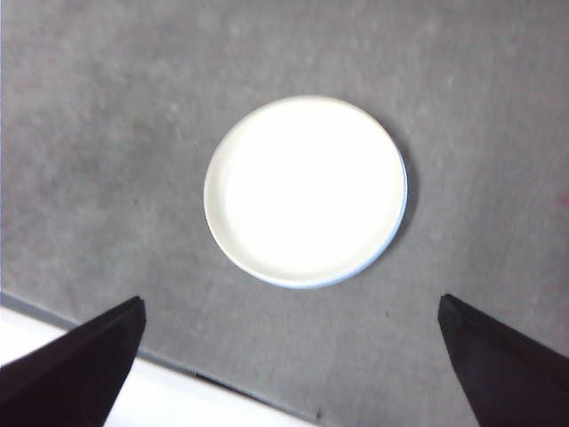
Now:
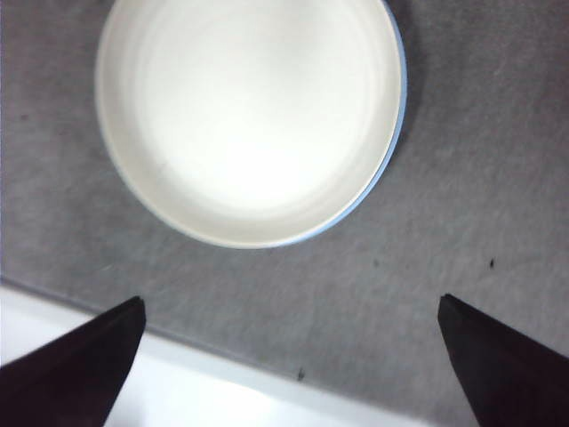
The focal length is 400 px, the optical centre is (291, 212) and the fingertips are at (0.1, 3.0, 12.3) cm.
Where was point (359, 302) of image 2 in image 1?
[373, 347]
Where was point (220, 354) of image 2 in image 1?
[250, 396]
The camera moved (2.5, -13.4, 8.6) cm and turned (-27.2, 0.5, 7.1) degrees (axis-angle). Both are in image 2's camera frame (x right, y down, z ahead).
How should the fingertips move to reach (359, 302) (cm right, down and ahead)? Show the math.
Same point in image 1: (373, 347)
Lens distortion: small
Corrected for the turn = (373, 347) rotated by (27.2, -0.5, -7.1) degrees = (370, 142)
Shift in y = 142 − 302 = -160 px
Pixels from centre = 142 − 212 = -70 px
Depth = (focal length × move down − pixels from centre × move ahead) / shift = (400 × (-13.4) − (-70) × 8.6) / (-160) = (-5360 − (-602)) / (-160) = -4758 / (-160) = 29.7 cm
Right of the camera = (x − centre x) × depth / focal length = (359 − 291) × 29.7 / 400 = 5.0 cm
Down from the camera = (y − centre y) × depth / focal length = (302 − 212) × 29.7 / 400 = 6.7 cm
From the fingertips = (right, down, depth) − fingertips = (5.0, 6.7, 29.7) − (0.1, 3.0, 12.3) = (4.9, 3.7, 17.4) cm
If I closed now, would that point be between the fingertips? no
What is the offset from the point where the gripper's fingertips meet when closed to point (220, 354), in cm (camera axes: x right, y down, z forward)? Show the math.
Same point in image 1: (250, 396)
Lens distortion: small
Corrected for the turn = (250, 396) rotated by (27.2, -0.5, -7.1) degrees = (260, 198)
Shift in y = 198 − 354 = -156 px
Pixels from centre = 198 − 212 = -14 px
Depth = (focal length × move down − pixels from centre × move ahead) / shift = (400 × (-13.4) − (-14) × 8.6) / (-156) = (-5360 − (-120.4)) / (-156) = -5239.6 / (-156) = 33.6 cm
Right of the camera = (x − centre x) × depth / focal length = (220 − 291) × 33.6 / 400 = -6.0 cm
Down from the camera = (y − centre y) × depth / focal length = (354 − 212) × 33.6 / 400 = 11.9 cm
From the fingertips = (right, down, depth) − fingertips = (-6.0, 11.9, 33.6) − (0.1, 3.0, 12.3) = (-6.1, 8.9, 21.3) cm
If I closed now, would that point be between the fingertips? no
